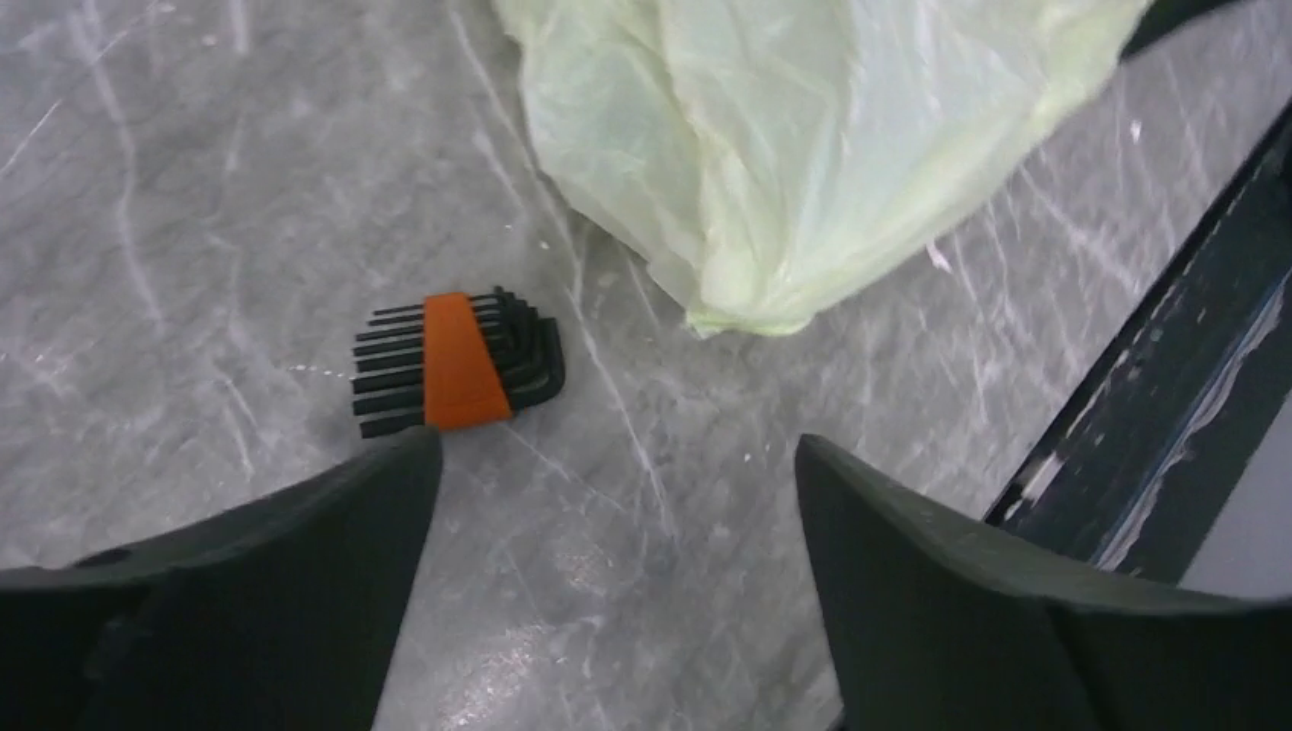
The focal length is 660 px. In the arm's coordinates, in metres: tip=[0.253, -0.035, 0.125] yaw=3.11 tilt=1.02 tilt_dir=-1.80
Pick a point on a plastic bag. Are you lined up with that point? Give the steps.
Plastic bag: pixel (719, 163)
Spot straight below the gripper: (536, 442)
Offset right in the image ≈ 0.043 m
Offset up in the image ≈ 0.089 m
Image right, in the arm's axes = (cos(yaw), sin(yaw)) = (cos(3.11), sin(3.11)) = (-1.000, 0.032)
Image up, in the arm's axes = (-sin(yaw), cos(yaw)) = (-0.032, -1.000)
Move = offset right × image right + offset up × image up = 0.043 × (-1.000, 0.032) + 0.089 × (-0.032, -1.000) = (-0.046, -0.088) m
Goal = tip + move = (0.253, -0.035) + (-0.046, -0.088) = (0.207, -0.123) m
Length of the move = √((-0.046)² + (-0.088)²) = 0.099 m
Lined up (within 0.02 m)? 0.099 ≥ 0.02, so no
